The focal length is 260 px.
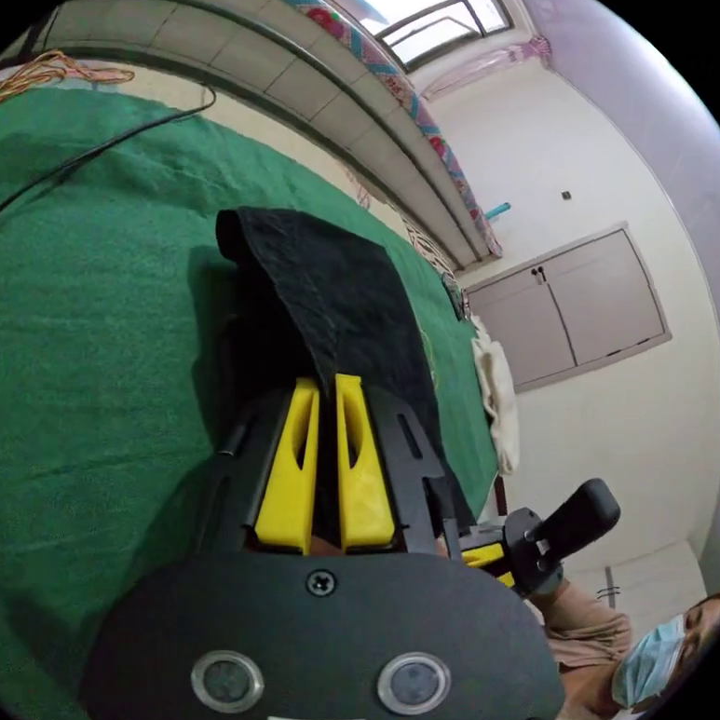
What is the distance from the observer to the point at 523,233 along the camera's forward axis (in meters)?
2.140

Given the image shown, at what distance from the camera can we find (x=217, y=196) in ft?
0.715

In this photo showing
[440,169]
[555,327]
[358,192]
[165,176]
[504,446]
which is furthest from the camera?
[555,327]

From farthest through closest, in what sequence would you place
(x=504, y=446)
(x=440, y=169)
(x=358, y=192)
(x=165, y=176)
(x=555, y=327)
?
(x=555, y=327) → (x=440, y=169) → (x=504, y=446) → (x=358, y=192) → (x=165, y=176)

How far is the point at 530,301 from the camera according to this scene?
2.169 m

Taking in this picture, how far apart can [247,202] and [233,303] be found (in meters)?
0.144

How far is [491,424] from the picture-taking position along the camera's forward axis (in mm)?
874

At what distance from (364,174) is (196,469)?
4.626ft

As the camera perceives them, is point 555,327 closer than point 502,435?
No

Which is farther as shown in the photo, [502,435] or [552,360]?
[552,360]

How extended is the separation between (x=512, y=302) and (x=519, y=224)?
30.81 inches

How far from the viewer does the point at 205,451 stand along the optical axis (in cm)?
14.7

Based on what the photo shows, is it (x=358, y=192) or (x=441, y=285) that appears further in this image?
(x=441, y=285)

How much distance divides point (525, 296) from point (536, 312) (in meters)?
0.173

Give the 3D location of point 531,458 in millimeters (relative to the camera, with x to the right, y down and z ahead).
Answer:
(1669, 891, 2116)

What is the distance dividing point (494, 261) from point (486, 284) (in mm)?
248

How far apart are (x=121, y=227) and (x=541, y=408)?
109.16 inches

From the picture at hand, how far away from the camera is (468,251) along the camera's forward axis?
7.262ft

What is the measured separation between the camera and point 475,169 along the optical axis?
229.1 centimetres

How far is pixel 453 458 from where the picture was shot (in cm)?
51.8

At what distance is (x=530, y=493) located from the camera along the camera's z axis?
2.071 metres

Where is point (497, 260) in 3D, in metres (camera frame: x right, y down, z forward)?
(1.359, -0.984, 2.312)

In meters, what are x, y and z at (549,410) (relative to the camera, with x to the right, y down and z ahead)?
(1.764, 0.418, 2.064)
